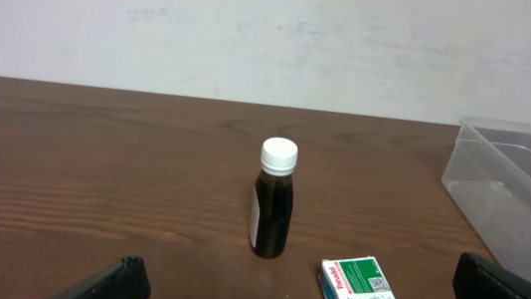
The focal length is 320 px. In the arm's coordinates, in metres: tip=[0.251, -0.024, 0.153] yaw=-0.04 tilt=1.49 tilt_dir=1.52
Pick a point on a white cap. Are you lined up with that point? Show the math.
White cap: at (278, 155)
Where the gripper would land if it went straight down: below the image
Gap right in the image ≈ -0.001 m
Gap up in the image ≈ 0.158 m
Image right, in the arm's axes = (cos(yaw), sin(yaw)) = (cos(-0.04), sin(-0.04)) = (0.999, -0.040)
Image up, in the arm's axes = (-sin(yaw), cos(yaw)) = (0.040, 0.999)
Move = gap right × image right + gap up × image up = -0.001 × (0.999, -0.040) + 0.158 × (0.040, 0.999) = (0.005, 0.158) m
Goal = tip + move = (0.251, -0.024) + (0.005, 0.158) = (0.256, 0.134) m
Distance to move = √(0.005² + 0.158²) = 0.158 m
Lined up (within 0.02 m)? 0.158 ≥ 0.02, so no
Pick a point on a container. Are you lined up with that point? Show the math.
Container: at (522, 180)
Where the gripper would land if it went straight down: below the image
Gap right in the image ≈ 0.241 m
Gap up in the image ≈ 0.194 m
Image right, in the arm's axes = (cos(yaw), sin(yaw)) = (cos(-0.04), sin(-0.04)) = (0.999, -0.040)
Image up, in the arm's axes = (-sin(yaw), cos(yaw)) = (0.040, 0.999)
Move = gap right × image right + gap up × image up = 0.241 × (0.999, -0.040) + 0.194 × (0.040, 0.999) = (0.249, 0.184) m
Goal = tip + move = (0.251, -0.024) + (0.249, 0.184) = (0.500, 0.160) m
Distance to move = √(0.249² + 0.184²) = 0.310 m
Lined up (within 0.02 m)? 0.310 ≥ 0.02, so no
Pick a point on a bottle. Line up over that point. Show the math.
Bottle: at (272, 199)
Where the gripper would land if it went straight down: below the image
Gap right in the image ≈ 0.000 m
Gap up in the image ≈ 0.153 m
Image right, in the arm's axes = (cos(yaw), sin(yaw)) = (cos(-0.04), sin(-0.04)) = (0.999, -0.040)
Image up, in the arm's axes = (-sin(yaw), cos(yaw)) = (0.040, 0.999)
Move = gap right × image right + gap up × image up = 0.000 × (0.999, -0.040) + 0.153 × (0.040, 0.999) = (0.006, 0.153) m
Goal = tip + move = (0.251, -0.024) + (0.006, 0.153) = (0.257, 0.129) m
Distance to move = √(0.006² + 0.153²) = 0.153 m
Already lined up (within 0.02 m)? 0.153 ≥ 0.02, so no
